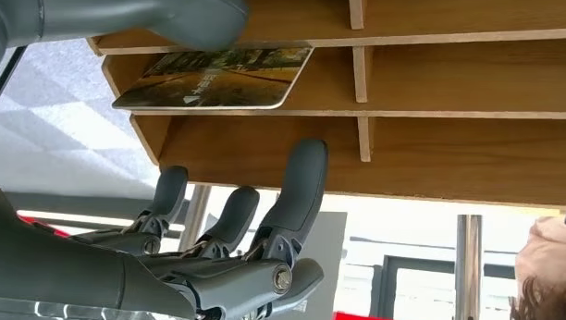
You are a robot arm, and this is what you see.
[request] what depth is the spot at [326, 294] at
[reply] The depth is 97.8 centimeters.
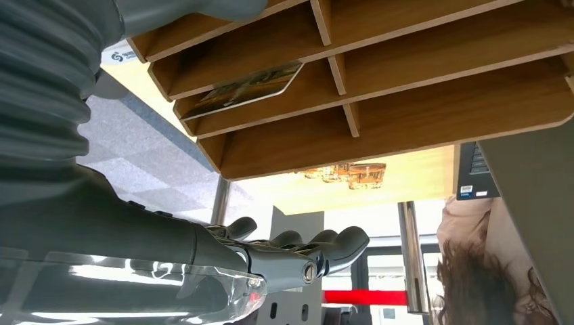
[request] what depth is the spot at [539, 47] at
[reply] The depth is 12.5 centimeters.
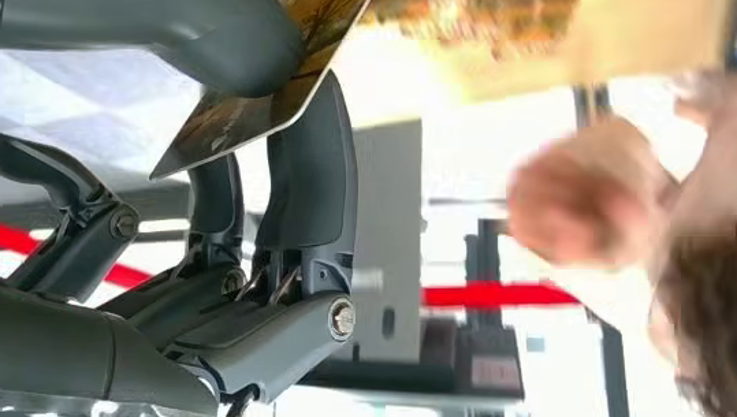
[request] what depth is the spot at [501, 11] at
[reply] The depth is 45.8 centimeters.
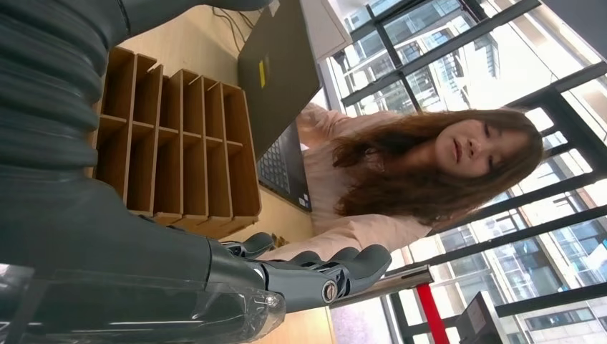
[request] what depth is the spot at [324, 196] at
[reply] The depth is 77.0 centimeters.
